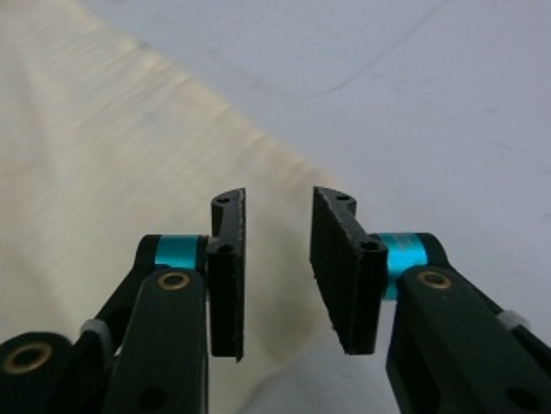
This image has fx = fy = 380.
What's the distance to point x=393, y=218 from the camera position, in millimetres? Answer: approximately 141 mm
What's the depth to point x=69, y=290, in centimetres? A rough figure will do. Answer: approximately 14 cm
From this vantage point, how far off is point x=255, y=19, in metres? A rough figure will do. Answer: approximately 0.20 m
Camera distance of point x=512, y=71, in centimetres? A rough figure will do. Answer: approximately 17 cm
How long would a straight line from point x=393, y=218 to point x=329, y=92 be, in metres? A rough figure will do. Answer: approximately 0.07 m
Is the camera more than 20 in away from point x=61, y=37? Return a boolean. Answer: false
